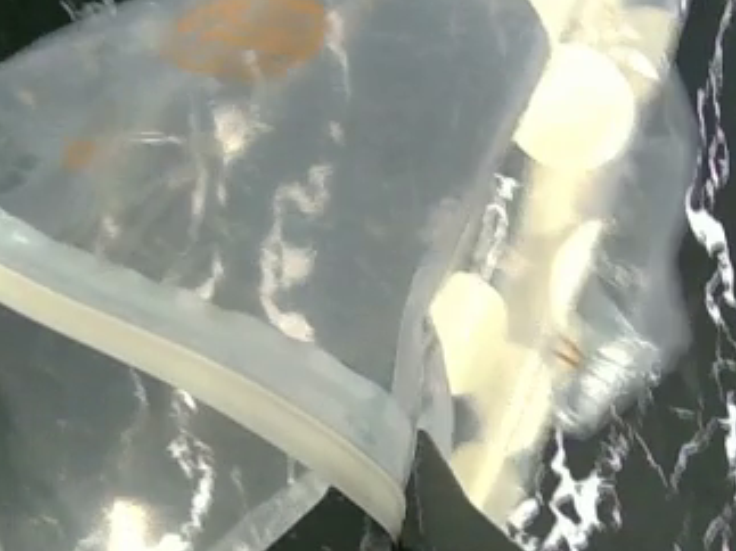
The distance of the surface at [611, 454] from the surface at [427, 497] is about thirty-five centimetres.
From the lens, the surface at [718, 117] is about forty-six centimetres away.
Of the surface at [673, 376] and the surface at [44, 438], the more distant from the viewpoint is the surface at [673, 376].
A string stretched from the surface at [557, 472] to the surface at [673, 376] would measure eight centimetres.
